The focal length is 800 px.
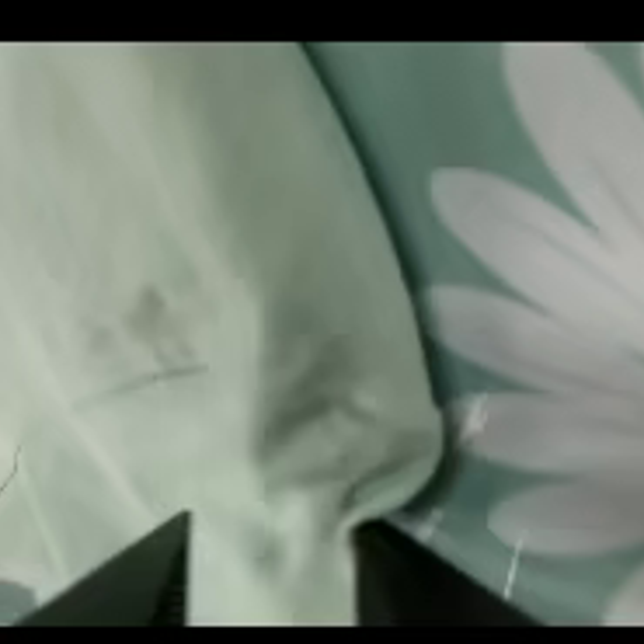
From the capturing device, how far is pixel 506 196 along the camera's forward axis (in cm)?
11.9

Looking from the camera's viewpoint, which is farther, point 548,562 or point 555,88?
point 548,562

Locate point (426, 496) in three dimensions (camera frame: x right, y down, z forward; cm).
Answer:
(2.1, 3.5, 15.9)

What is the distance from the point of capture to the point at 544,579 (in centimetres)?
15.4

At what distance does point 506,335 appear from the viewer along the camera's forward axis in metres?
0.129

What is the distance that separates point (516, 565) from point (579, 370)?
0.159ft

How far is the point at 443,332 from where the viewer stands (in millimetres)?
134

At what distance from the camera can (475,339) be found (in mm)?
131

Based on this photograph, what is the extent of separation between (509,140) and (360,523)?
0.089 m

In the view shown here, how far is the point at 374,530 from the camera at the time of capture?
0.578 ft

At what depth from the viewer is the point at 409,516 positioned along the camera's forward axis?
0.166 m

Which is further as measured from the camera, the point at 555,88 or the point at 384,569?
the point at 384,569

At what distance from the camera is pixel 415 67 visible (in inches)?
4.66

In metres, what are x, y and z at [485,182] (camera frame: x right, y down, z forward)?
(0.023, -0.020, 0.119)

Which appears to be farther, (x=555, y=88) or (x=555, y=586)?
(x=555, y=586)

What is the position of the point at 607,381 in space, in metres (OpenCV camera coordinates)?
(0.044, 0.009, 0.127)

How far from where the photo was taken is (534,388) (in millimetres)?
132

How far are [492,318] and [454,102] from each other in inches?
1.32

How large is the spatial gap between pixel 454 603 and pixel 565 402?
0.040 m

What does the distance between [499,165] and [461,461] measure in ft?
0.181
